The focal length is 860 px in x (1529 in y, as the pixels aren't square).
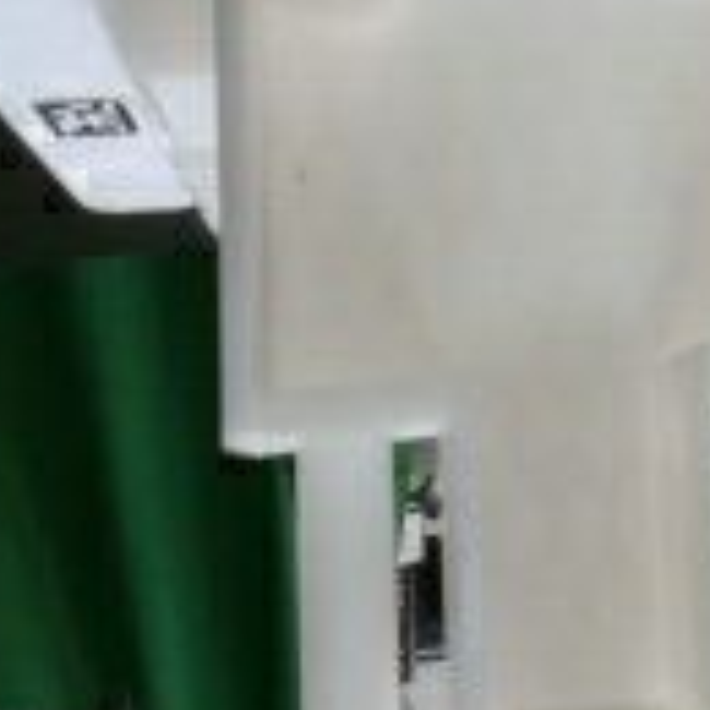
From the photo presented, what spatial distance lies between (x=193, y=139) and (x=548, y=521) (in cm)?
9.5

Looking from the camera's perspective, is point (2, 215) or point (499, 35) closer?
point (499, 35)

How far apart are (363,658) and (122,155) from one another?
0.14 meters

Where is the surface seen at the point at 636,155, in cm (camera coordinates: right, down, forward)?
(4.8, -1.9, 14.4)

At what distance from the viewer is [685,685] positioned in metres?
0.12

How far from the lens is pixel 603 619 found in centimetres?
13.0

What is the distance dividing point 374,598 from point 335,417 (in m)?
0.02

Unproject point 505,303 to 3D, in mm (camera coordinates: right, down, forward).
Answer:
(25, -5, 140)

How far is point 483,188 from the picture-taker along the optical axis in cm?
14.3

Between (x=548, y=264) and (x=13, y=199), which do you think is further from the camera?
(x=13, y=199)

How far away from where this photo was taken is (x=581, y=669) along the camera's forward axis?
12.9 centimetres

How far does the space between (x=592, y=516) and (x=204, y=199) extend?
0.14 meters

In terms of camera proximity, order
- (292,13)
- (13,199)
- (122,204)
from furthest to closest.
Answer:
1. (13,199)
2. (122,204)
3. (292,13)

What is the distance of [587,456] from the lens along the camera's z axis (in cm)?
13.6

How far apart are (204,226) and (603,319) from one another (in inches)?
11.65

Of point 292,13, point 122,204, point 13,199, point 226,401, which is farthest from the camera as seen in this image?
point 13,199

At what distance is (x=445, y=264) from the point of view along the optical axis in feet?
0.46

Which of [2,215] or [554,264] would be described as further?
[2,215]

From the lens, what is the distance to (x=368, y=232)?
14.2 centimetres

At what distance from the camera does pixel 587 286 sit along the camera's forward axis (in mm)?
141

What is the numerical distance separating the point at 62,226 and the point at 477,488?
12.24 inches

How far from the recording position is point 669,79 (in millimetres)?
146

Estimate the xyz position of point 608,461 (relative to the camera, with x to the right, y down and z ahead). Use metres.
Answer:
(0.041, 0.010, 0.136)
